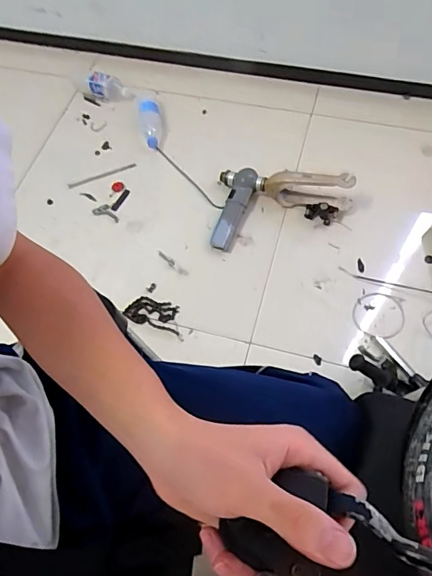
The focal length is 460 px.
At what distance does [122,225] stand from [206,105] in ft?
1.725

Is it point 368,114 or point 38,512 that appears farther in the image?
point 368,114

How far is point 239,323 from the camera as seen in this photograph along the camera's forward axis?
113.3cm

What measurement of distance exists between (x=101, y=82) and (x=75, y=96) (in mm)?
98

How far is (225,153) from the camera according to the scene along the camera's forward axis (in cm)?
142.9

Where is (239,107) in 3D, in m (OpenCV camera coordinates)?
(0.076, -0.587, 1.484)

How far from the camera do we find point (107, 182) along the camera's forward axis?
1354 millimetres

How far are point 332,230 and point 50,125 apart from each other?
973 mm

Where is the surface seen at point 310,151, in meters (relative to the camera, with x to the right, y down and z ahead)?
(0.300, -0.433, 1.447)

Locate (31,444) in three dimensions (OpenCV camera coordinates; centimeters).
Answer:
(-18.1, 15.3, 44.7)

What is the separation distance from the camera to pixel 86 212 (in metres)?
1.298

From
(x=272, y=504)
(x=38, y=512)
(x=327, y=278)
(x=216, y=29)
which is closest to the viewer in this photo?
(x=272, y=504)

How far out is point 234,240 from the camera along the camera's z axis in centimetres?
126.7

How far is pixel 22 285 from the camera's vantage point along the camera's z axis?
378 mm

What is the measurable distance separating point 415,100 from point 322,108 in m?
0.306

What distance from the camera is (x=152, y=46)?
1.537 meters

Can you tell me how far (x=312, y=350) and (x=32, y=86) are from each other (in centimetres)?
125.4

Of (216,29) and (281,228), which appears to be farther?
(216,29)

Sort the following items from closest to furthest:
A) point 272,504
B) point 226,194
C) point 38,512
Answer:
point 272,504, point 38,512, point 226,194

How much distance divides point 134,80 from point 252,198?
69.3 centimetres

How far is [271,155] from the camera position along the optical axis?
1.458m

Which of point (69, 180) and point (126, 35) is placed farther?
point (126, 35)

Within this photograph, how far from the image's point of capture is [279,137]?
145.7 centimetres
